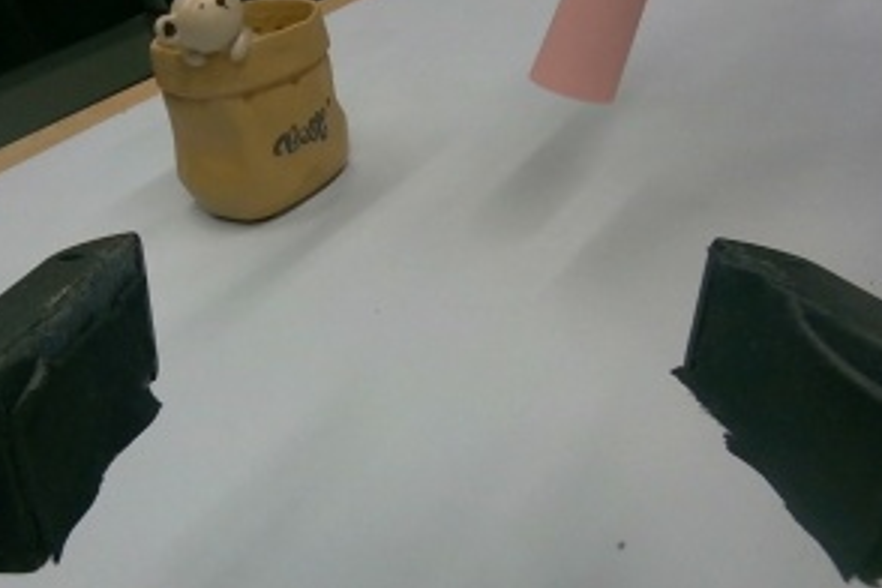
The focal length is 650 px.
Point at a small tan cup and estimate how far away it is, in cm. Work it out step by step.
Location: (253, 109)
Edges: (172, 131), (335, 90)
Span in pixels = √((335 − 172)² + (131 − 90)²) = 168 px
Actual span ≈ 7.5 cm
Depth = focal length × actual span ÷ span in pixels = 650 × 7.5 ÷ 168 = 29.0 cm
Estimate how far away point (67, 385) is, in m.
0.07
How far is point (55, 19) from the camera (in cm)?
160.4
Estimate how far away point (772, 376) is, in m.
0.08
